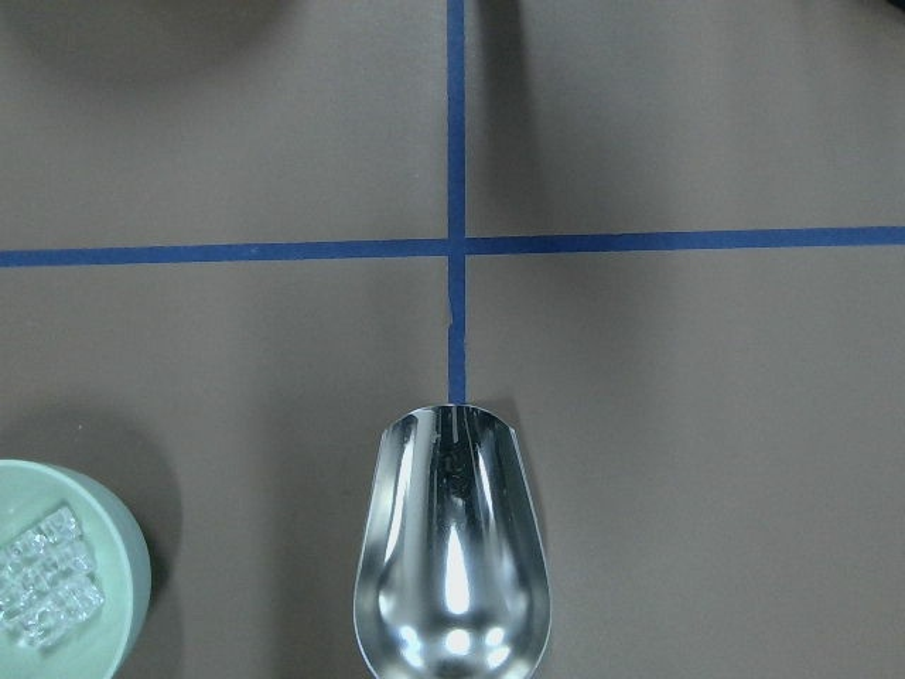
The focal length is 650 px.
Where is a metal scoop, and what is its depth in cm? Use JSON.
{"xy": [453, 553], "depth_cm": 33.4}
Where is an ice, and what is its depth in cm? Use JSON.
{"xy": [43, 573], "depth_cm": 37.5}
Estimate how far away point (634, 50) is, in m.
0.37
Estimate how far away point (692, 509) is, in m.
0.35
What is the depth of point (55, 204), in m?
0.39
